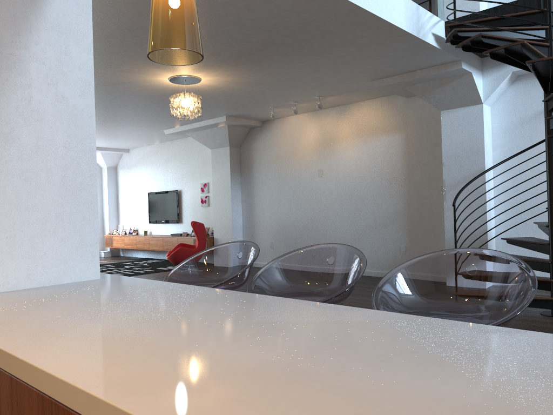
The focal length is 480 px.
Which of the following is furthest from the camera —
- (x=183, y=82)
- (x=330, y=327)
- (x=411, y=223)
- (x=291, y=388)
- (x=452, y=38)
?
(x=411, y=223)

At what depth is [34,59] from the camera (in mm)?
2231

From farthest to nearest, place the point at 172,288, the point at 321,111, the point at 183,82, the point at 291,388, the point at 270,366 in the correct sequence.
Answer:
1. the point at 321,111
2. the point at 183,82
3. the point at 172,288
4. the point at 270,366
5. the point at 291,388

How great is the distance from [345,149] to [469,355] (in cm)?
761

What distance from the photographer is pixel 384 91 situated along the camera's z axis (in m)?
7.15

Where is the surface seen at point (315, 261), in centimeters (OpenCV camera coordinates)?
(18, 26, 226)

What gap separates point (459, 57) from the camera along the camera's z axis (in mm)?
5992

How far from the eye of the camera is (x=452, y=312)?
173 cm

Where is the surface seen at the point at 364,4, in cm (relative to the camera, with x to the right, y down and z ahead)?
(81, -186, 438)

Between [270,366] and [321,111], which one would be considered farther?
[321,111]

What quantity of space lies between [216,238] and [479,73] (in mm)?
6175

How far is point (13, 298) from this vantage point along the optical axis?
1924 millimetres

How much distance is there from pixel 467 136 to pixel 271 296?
228 inches

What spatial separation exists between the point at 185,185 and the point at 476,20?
794 centimetres

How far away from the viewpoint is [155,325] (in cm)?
138

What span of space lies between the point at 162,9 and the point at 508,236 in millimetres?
6541

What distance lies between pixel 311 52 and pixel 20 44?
385 centimetres

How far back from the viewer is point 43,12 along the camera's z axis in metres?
2.27

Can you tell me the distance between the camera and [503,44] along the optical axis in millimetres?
4691

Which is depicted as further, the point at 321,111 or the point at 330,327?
the point at 321,111

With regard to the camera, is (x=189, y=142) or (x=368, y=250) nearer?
(x=368, y=250)

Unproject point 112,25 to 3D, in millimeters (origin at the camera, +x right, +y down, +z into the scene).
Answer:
(-1563, -1738, 4566)

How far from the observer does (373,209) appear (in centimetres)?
811
